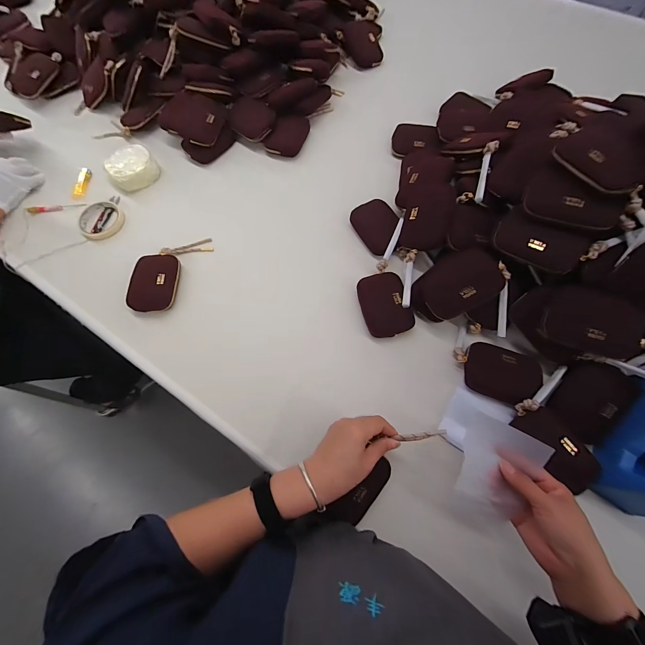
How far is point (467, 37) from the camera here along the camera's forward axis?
33.42 inches

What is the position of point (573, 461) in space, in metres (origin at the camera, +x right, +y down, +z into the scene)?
(0.350, 0.194, 0.409)

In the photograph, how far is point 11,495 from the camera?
1.652 metres

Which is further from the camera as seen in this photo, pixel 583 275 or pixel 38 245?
pixel 38 245

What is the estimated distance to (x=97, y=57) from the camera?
737 mm

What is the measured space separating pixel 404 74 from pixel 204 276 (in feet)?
2.435

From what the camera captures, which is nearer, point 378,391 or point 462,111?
point 378,391

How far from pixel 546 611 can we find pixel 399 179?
679 mm

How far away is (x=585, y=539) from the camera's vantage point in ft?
1.006

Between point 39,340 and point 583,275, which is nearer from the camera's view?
point 583,275

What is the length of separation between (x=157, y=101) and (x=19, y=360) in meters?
0.786

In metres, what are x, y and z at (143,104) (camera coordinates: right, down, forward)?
(-0.434, -0.529, 0.711)

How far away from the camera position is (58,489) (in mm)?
1743

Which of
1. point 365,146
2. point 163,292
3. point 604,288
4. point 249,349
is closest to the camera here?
point 604,288

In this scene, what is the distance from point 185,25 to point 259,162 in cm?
33.4

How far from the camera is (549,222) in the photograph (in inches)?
16.61

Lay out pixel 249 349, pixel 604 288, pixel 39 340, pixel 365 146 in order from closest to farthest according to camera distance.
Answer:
pixel 604 288, pixel 249 349, pixel 365 146, pixel 39 340

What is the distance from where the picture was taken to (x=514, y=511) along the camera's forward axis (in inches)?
13.89

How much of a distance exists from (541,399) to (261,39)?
90.6 centimetres

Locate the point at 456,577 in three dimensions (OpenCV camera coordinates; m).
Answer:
(0.168, 0.319, 0.367)

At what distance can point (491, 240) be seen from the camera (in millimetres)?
475

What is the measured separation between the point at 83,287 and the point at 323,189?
0.522 metres

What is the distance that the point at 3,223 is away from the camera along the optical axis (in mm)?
638
